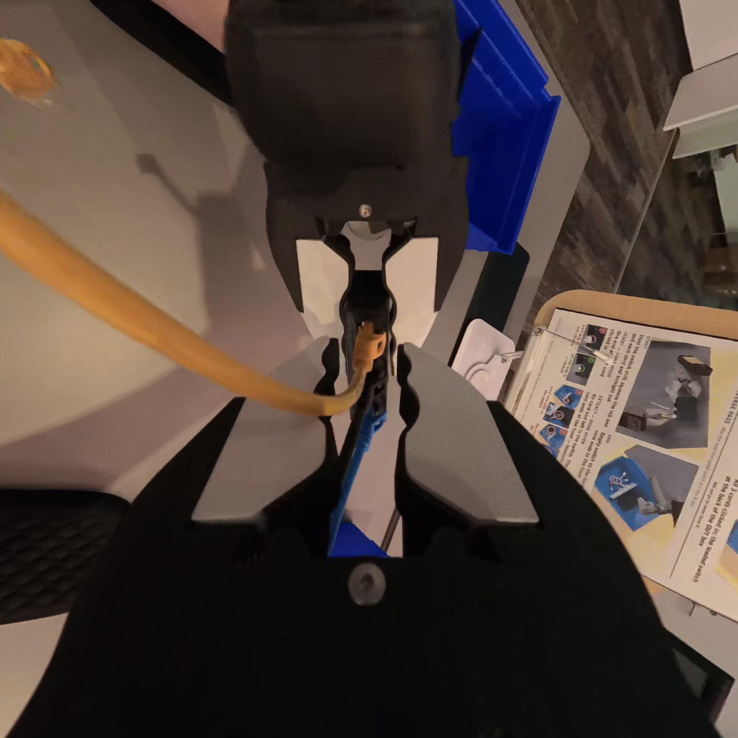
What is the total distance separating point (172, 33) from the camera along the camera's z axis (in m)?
0.261

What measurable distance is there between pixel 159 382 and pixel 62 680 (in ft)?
1.108

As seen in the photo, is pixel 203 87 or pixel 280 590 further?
pixel 203 87

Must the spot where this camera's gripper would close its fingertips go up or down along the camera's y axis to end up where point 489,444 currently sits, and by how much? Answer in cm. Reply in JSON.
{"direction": "down", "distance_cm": 2.9}

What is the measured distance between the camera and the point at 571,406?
1.369 feet

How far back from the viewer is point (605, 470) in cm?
38.9

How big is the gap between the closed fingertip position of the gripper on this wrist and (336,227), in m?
0.060

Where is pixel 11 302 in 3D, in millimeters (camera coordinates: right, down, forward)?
(-297, -55, 257)

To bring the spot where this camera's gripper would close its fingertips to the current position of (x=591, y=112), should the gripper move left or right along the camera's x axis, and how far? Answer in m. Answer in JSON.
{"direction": "right", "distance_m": 1.311}

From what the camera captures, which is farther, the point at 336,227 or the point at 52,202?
the point at 52,202

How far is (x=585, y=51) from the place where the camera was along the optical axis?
65.77 inches

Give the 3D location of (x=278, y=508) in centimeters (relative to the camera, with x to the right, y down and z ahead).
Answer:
(-1.8, 2.8, 6.3)

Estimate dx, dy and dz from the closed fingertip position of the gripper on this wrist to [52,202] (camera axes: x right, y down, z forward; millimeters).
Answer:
(-262, -128, 114)

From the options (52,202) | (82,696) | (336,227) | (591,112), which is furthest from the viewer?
(591,112)

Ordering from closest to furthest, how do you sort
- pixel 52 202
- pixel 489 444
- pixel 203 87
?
pixel 489 444 < pixel 52 202 < pixel 203 87

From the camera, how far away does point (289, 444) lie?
7.7cm

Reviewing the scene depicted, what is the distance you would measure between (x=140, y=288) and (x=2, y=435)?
0.561ft

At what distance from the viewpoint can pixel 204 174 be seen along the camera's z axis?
308 millimetres

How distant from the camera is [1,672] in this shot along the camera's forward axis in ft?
1.009

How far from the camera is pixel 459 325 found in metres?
0.552

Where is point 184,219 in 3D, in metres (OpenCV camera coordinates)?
(-0.183, -0.148, 0.307)

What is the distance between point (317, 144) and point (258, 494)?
7.3 cm

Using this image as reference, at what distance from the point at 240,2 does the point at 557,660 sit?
113 millimetres

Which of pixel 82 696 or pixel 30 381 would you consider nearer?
pixel 82 696

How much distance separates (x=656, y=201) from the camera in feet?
8.442

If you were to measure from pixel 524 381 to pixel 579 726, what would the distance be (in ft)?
1.497

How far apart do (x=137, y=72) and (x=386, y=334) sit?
1.092 ft
